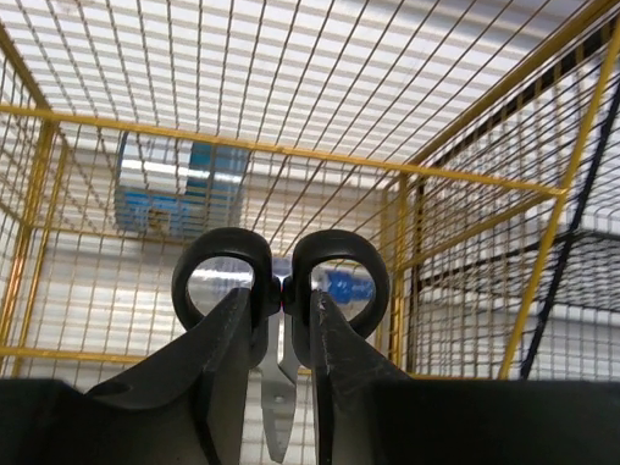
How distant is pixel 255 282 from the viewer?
5.60 inches

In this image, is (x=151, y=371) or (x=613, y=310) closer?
(x=151, y=371)

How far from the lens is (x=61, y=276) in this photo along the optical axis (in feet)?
1.07

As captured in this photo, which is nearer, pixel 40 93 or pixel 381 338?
pixel 40 93

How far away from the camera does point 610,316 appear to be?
41.8cm

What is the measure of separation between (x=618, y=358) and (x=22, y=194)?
481mm

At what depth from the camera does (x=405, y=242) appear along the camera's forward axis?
0.36 meters

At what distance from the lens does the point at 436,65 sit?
0.43m

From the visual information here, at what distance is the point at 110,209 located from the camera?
0.34 metres

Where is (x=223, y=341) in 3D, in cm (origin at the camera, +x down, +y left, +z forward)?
(2.6, 2.0, 11.2)

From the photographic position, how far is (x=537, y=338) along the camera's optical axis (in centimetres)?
21.1

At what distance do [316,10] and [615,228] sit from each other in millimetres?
329

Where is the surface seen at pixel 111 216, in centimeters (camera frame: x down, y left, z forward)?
(-1.1, 14.2, 33.9)

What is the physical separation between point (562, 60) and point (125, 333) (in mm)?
304

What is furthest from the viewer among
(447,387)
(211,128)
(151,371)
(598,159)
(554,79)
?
(211,128)

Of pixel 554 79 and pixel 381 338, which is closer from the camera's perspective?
pixel 554 79

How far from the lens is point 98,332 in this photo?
12.71 inches

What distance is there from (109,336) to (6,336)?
0.06m

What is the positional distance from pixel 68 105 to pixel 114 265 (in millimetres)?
122

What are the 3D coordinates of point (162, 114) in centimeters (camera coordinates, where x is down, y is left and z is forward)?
(-8.9, 11.1, 36.1)

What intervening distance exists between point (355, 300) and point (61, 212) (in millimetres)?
214

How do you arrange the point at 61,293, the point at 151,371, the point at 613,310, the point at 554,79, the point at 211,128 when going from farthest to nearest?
the point at 613,310
the point at 211,128
the point at 61,293
the point at 554,79
the point at 151,371

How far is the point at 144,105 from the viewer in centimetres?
35.9
